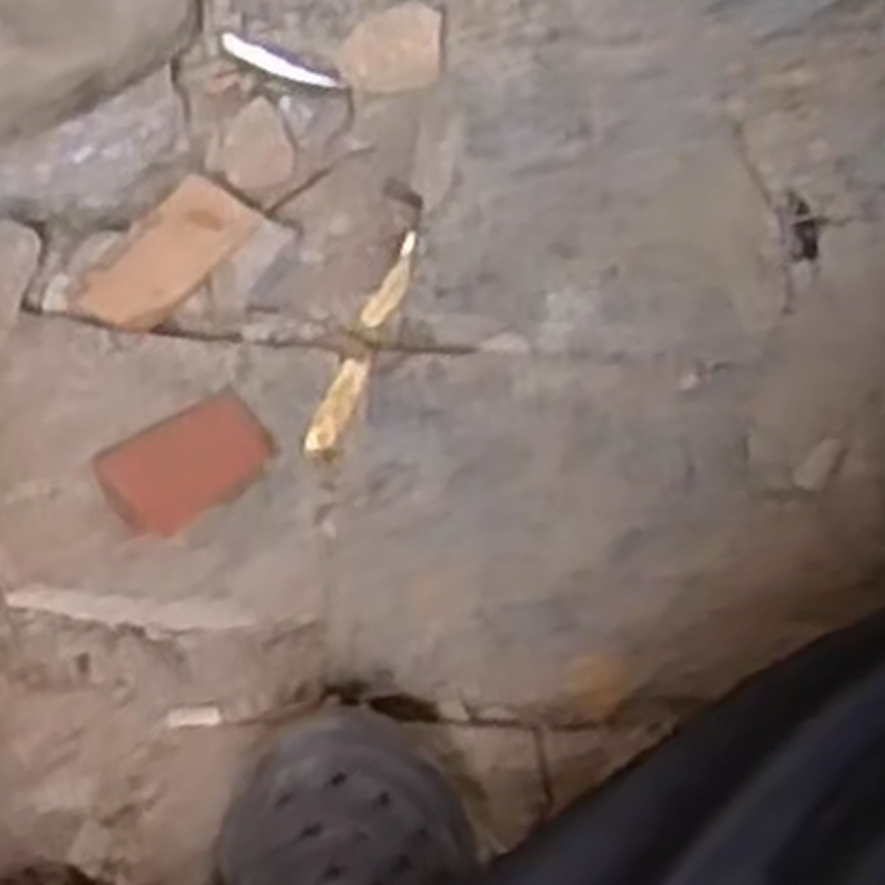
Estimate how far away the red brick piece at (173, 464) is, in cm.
87.0
